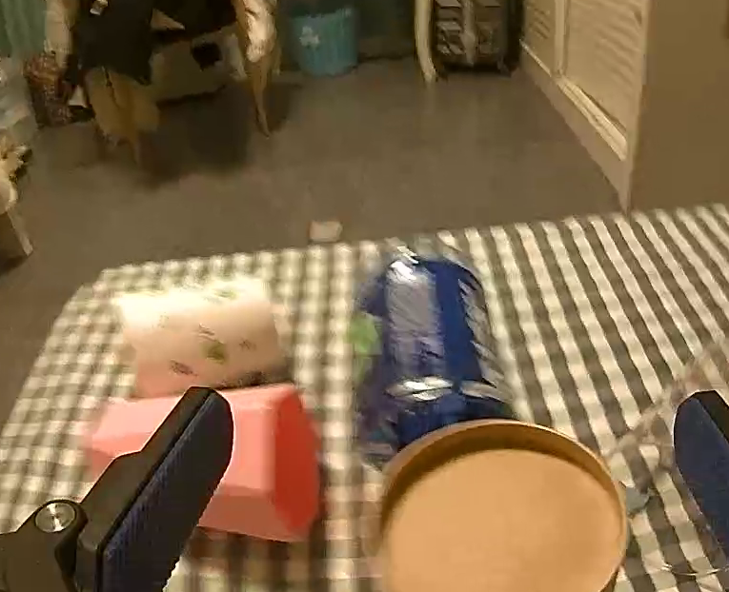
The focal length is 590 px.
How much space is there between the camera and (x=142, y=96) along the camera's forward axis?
1.759 m

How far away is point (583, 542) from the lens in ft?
0.471

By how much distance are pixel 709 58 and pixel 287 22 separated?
182.4cm

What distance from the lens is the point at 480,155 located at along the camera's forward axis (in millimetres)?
1645

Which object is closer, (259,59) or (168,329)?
(168,329)

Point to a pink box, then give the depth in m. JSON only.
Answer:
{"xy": [255, 463], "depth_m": 0.212}

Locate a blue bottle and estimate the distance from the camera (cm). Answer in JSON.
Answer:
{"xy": [422, 348], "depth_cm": 24.0}

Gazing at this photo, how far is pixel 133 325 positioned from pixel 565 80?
186.9 cm

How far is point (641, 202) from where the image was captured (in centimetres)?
129.0

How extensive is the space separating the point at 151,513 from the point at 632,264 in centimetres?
35.7

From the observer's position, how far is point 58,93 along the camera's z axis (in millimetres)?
1694

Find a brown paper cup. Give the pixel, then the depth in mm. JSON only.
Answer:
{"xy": [500, 562], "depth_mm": 145}

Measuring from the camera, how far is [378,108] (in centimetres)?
203.6

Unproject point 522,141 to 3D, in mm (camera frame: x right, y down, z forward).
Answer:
(477, -470, 1693)

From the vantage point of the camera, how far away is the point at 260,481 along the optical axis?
0.208 m

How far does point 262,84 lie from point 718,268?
176.8cm

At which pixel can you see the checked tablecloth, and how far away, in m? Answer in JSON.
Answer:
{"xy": [665, 286], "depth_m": 0.341}

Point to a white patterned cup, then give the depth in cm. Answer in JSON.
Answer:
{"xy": [203, 329], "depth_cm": 28.5}

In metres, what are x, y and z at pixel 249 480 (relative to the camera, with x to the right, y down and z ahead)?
(-0.044, 0.069, 0.209)

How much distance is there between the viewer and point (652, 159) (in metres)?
1.213

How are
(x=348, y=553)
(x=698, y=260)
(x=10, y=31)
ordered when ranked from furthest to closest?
(x=10, y=31) > (x=698, y=260) > (x=348, y=553)

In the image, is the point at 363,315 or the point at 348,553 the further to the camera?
the point at 363,315
